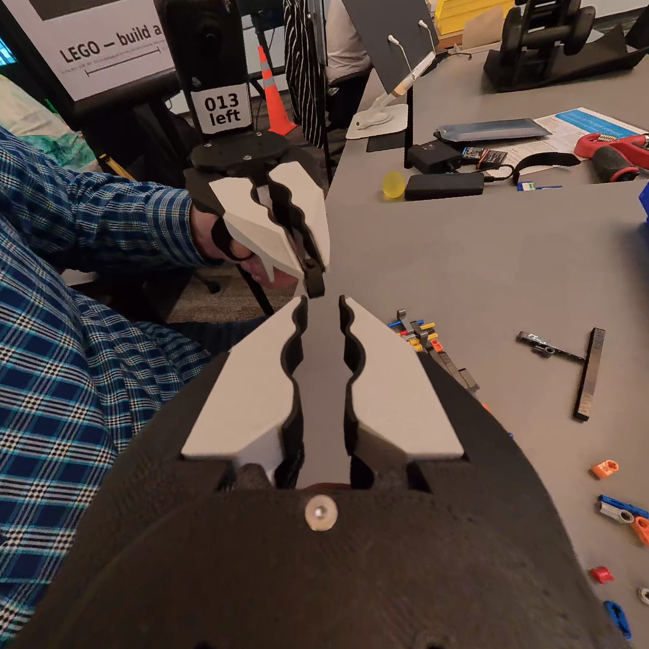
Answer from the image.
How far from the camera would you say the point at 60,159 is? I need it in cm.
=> About 114.8 centimetres.
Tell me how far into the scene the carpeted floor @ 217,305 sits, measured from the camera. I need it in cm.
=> About 147.3 centimetres.
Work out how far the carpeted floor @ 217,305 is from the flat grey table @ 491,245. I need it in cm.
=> About 136.3 centimetres.
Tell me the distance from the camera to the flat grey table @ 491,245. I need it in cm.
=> About 37.5 centimetres.
